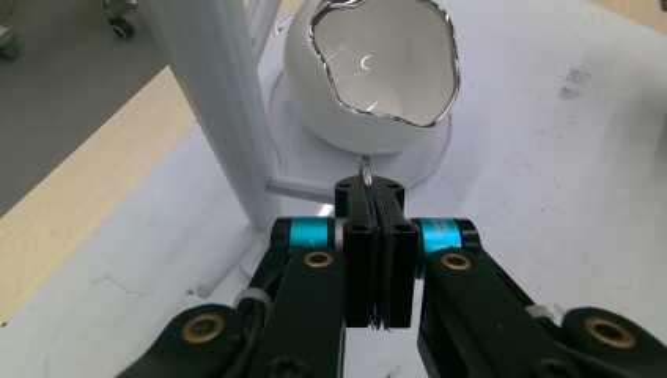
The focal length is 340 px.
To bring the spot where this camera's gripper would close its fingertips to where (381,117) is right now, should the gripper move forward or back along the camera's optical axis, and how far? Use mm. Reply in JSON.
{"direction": "forward", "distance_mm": 100}

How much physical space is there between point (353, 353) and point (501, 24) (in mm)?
383

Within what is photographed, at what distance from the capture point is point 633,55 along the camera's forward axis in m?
0.387

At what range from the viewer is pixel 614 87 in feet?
1.201

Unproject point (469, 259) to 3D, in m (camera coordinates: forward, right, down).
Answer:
(0.073, 0.029, 0.015)

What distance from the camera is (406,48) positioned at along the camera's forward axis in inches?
11.34

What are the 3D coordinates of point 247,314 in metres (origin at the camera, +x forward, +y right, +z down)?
(0.064, -0.016, 0.023)

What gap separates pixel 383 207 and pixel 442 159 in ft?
0.771

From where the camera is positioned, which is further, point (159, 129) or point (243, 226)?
point (159, 129)

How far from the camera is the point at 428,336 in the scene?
0.243 feet

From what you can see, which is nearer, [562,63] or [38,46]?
[562,63]

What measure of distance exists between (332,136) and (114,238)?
18.4cm

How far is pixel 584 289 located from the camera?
27.6 cm

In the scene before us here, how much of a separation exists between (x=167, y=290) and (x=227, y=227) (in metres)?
0.061

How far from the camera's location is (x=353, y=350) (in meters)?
0.244

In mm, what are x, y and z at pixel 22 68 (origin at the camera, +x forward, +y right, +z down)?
(1092, -1000, -388)

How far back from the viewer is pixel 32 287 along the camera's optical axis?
25.5cm

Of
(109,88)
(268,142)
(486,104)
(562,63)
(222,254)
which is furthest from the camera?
(109,88)

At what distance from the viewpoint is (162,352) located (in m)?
0.051

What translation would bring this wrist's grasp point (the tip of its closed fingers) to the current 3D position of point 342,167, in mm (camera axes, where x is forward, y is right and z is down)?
(170, -3, -25)

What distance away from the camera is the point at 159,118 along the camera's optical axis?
0.321 m

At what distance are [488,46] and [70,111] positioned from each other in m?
1.199

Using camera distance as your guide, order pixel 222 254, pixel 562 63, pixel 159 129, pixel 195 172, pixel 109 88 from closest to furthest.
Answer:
pixel 222 254, pixel 195 172, pixel 159 129, pixel 562 63, pixel 109 88

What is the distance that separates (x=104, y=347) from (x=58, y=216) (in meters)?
0.121

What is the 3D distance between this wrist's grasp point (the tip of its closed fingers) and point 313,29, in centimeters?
14.7

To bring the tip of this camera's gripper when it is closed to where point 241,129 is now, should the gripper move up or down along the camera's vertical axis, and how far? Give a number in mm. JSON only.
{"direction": "up", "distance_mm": 25}

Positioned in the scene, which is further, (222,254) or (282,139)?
(282,139)
